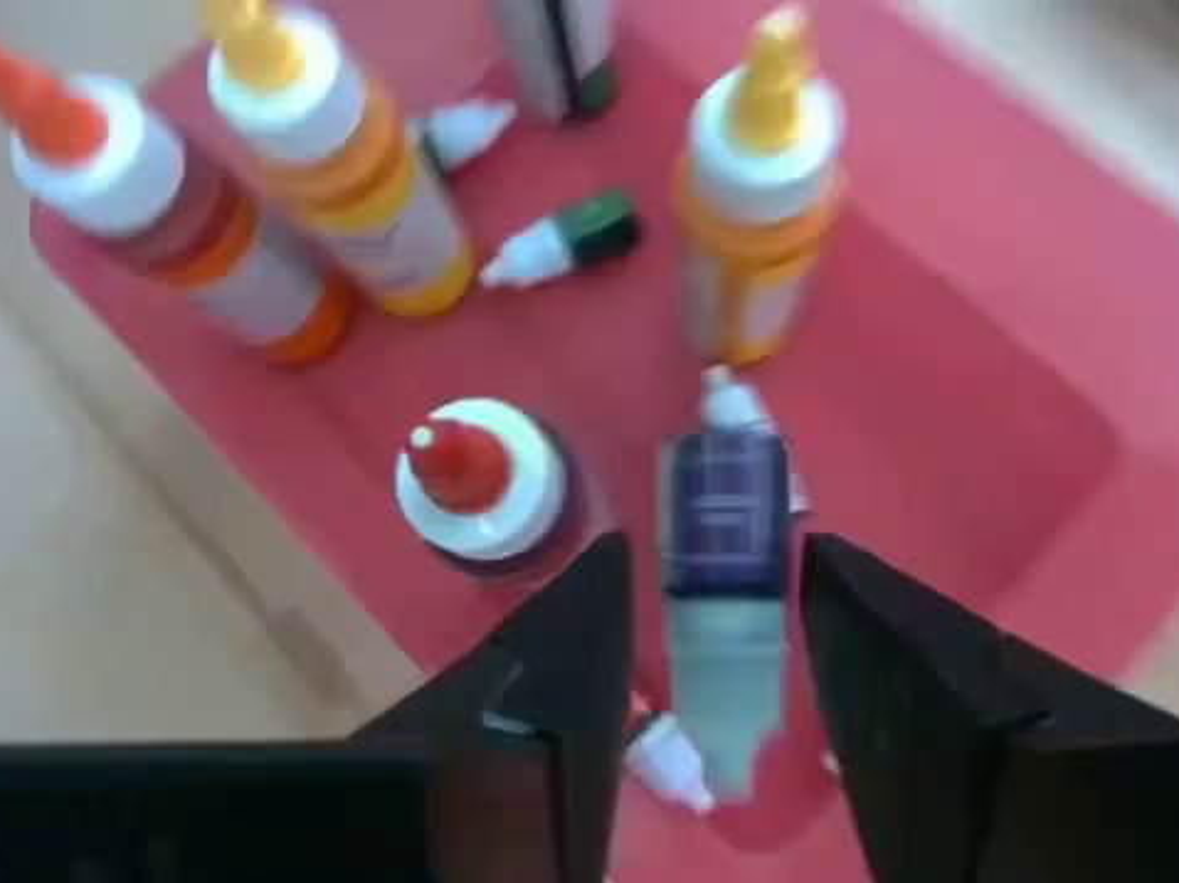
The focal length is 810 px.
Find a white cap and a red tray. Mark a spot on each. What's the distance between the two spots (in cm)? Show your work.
White cap: pixel (297, 122), depth ≈ 16.1 cm
Red tray: pixel (1047, 386), depth ≈ 23.7 cm
Difference across the image ≈ 19.4 cm
Depth difference = 23.7 - 16.1 = 7.6 cm
Straight-line distance = √(difference across the image² + depth difference²) = √(19.4² + 7.6²) = 20.8 cm
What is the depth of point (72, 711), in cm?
22.7
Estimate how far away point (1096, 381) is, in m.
0.23
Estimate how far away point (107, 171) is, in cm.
15.6
